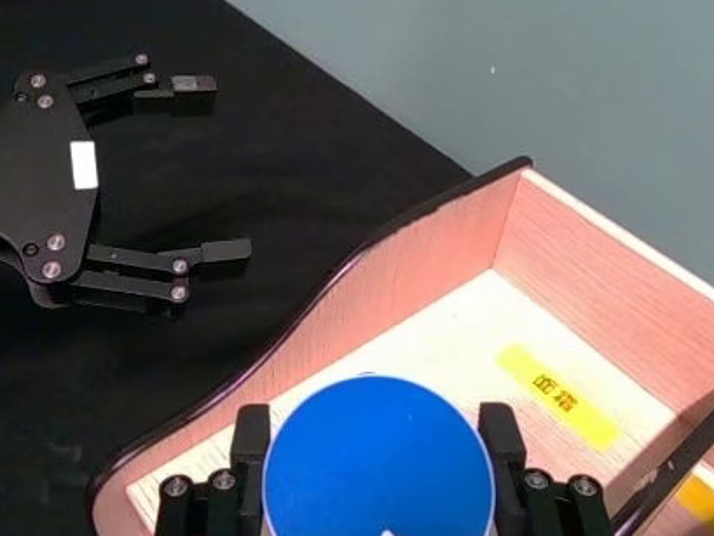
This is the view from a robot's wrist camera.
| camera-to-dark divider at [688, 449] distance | 18.8 cm. |
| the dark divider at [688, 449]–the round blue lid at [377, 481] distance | 9.7 cm. |
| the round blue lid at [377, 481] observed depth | 14.0 cm. |
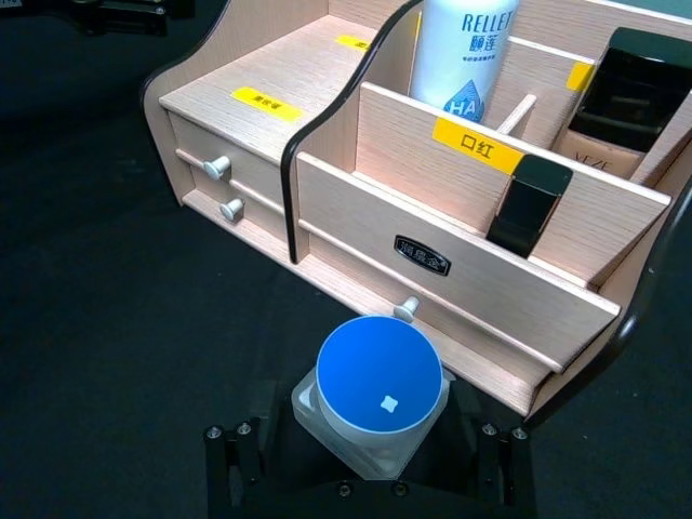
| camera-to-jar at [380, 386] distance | 17.5 cm. |
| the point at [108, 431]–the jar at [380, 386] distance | 14.3 cm. |
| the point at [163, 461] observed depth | 20.5 cm. |
